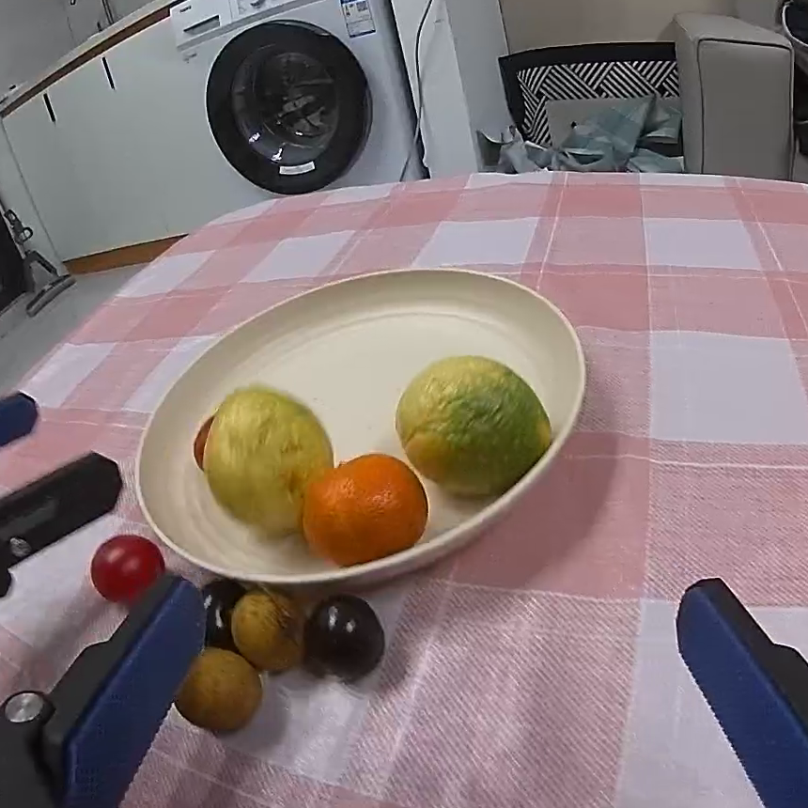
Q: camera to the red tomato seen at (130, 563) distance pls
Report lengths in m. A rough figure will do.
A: 0.19
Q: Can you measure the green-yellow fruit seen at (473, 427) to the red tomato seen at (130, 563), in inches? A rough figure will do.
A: 5
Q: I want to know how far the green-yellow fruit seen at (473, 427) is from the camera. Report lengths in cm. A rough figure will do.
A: 18
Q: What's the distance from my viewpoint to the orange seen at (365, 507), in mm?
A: 170
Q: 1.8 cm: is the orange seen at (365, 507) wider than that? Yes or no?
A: Yes
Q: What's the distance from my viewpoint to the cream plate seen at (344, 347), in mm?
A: 301
